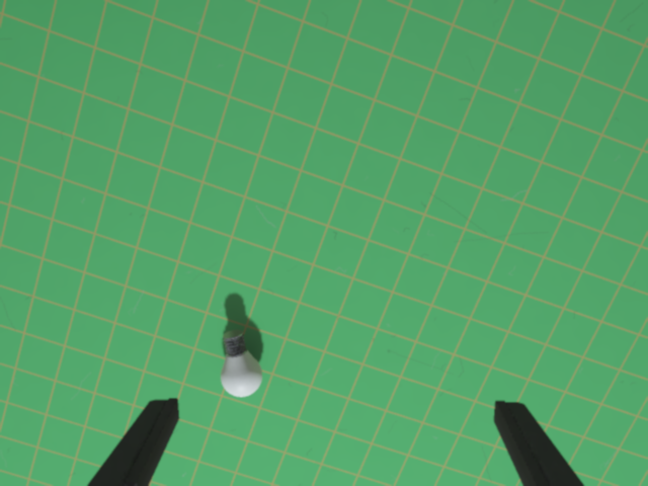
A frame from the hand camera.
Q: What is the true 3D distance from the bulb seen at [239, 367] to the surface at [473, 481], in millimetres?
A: 170 millimetres
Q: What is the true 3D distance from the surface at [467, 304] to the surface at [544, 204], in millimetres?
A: 71 millimetres
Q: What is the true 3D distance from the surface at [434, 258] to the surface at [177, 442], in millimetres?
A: 196 millimetres
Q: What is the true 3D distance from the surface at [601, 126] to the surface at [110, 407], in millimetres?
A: 328 millimetres
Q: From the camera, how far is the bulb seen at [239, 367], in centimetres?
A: 34.8 centimetres
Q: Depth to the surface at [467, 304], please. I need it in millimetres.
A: 359 millimetres
